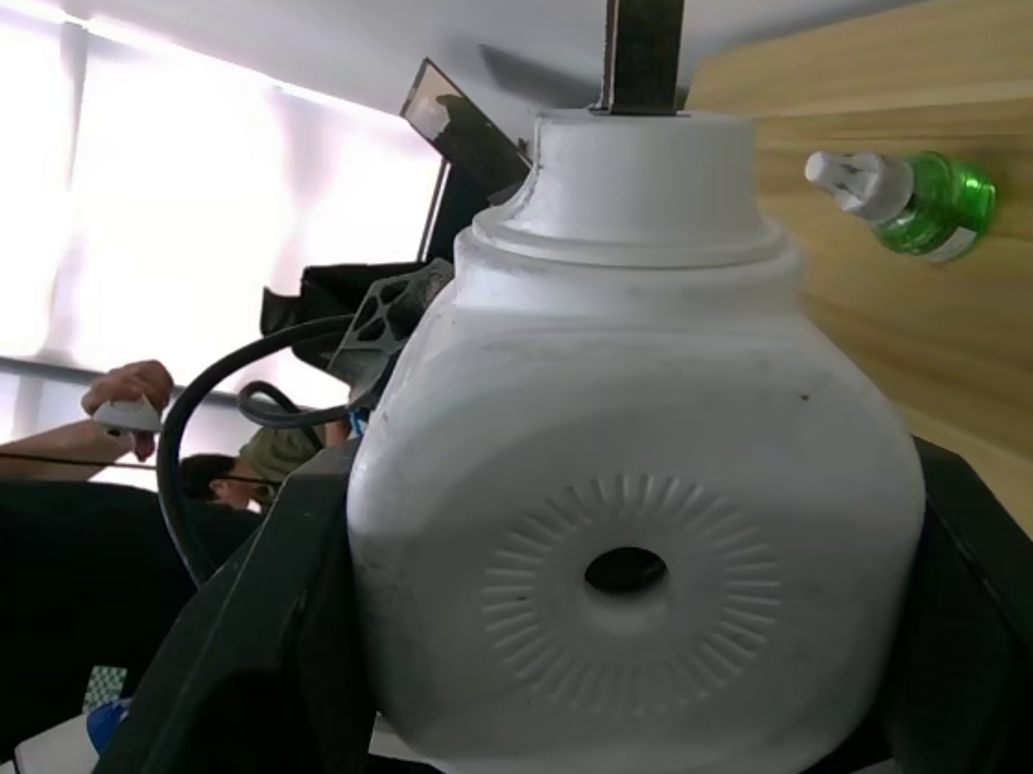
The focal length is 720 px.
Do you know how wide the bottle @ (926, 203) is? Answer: 0.040m
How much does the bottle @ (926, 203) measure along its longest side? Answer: 0.064m
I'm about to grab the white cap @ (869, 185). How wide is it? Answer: 0.024m
